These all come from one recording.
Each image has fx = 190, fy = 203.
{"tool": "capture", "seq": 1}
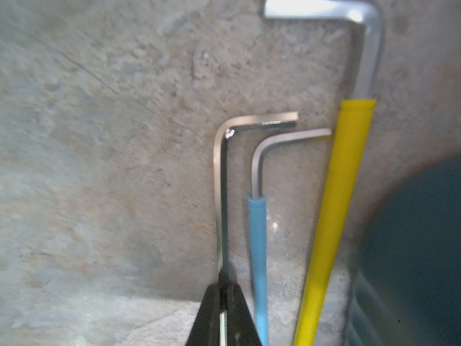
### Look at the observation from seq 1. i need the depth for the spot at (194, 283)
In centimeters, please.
8.9

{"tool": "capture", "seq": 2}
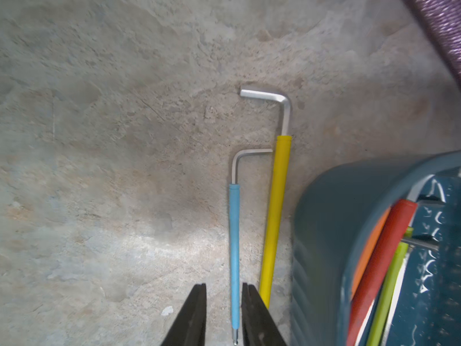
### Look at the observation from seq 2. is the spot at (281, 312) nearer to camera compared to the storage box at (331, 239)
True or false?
false

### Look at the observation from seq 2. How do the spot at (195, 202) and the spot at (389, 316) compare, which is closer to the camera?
spot at (195, 202)

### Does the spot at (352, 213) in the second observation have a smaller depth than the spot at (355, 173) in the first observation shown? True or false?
false

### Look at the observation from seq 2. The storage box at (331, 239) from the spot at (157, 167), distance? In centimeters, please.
10.3

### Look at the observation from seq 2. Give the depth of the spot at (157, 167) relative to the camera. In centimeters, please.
12.0

